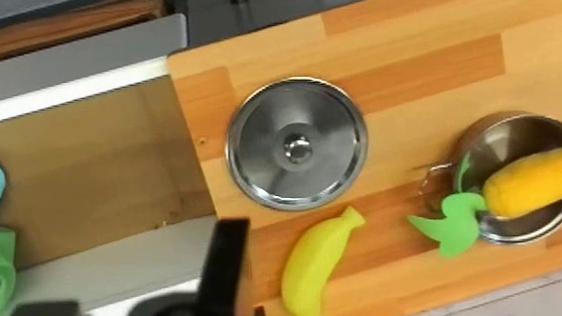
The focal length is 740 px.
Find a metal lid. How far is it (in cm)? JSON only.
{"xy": [296, 140], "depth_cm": 50.2}
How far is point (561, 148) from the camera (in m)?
0.505
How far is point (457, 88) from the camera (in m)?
0.521
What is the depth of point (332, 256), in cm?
53.0
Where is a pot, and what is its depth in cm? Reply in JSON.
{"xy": [506, 143], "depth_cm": 52.6}
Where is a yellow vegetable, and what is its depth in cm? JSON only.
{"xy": [556, 177], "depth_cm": 49.7}
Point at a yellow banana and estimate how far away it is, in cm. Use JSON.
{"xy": [317, 270], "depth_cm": 52.8}
